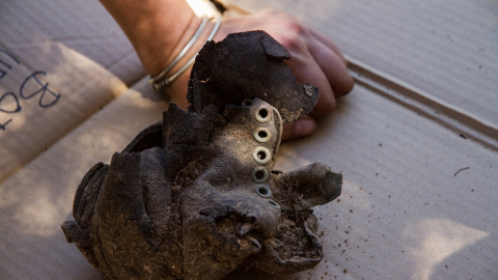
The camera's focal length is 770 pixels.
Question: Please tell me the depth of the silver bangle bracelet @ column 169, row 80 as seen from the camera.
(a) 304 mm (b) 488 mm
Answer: b

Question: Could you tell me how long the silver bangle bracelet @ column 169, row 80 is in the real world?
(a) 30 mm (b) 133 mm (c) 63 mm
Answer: c

